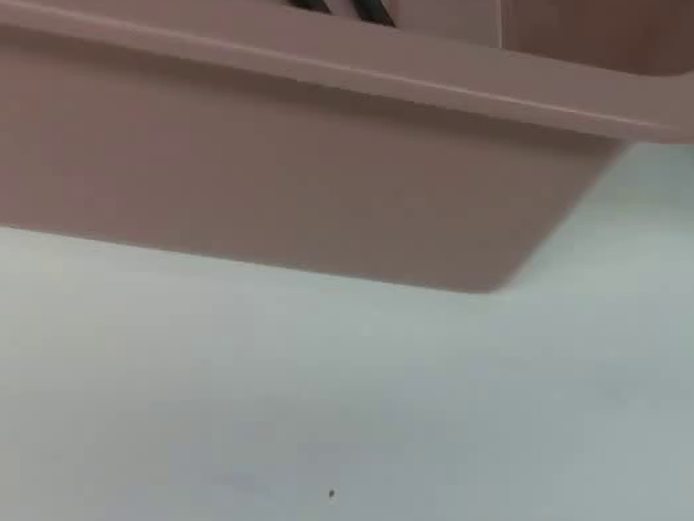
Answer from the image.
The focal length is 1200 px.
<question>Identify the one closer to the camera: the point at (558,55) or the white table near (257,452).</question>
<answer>white table near (257,452)</answer>
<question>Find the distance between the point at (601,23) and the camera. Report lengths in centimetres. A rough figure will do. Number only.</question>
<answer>30</answer>
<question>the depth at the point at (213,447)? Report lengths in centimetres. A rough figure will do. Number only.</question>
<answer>25</answer>
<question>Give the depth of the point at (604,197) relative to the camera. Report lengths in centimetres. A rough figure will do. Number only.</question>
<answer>33</answer>
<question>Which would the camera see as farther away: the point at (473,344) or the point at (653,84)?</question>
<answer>point at (473,344)</answer>
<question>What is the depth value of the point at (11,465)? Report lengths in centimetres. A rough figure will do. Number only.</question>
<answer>24</answer>
